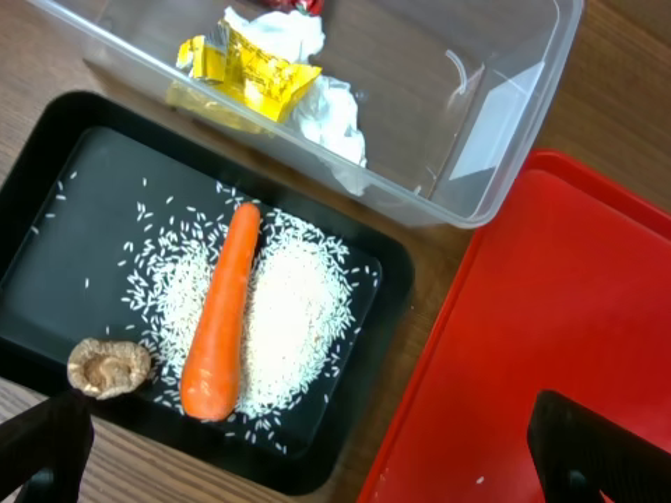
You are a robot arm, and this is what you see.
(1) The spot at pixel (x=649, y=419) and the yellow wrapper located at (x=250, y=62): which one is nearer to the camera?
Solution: the yellow wrapper located at (x=250, y=62)
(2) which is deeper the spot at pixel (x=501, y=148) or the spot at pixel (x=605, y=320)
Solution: the spot at pixel (x=605, y=320)
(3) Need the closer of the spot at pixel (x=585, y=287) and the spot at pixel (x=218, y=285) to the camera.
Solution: the spot at pixel (x=218, y=285)
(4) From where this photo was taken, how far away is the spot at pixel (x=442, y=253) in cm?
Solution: roughly 37.4 centimeters
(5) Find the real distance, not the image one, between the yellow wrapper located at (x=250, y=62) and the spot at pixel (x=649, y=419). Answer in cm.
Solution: roughly 43.5 centimeters
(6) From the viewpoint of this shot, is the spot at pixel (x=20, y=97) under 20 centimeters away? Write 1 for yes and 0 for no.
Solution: 0
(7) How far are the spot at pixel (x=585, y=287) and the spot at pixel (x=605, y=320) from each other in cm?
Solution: roughly 3.5 centimeters
